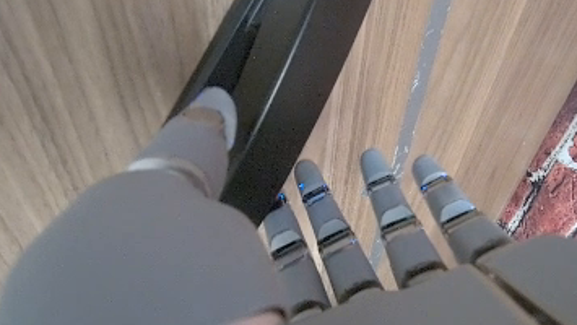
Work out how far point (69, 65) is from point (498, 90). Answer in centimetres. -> 33.4 cm
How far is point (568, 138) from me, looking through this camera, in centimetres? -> 42.2 cm
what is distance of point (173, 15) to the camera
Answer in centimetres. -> 17.0 cm
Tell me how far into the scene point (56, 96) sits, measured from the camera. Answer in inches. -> 6.5 in
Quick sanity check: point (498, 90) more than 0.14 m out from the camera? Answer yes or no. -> yes
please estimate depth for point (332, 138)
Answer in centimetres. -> 25.8 cm
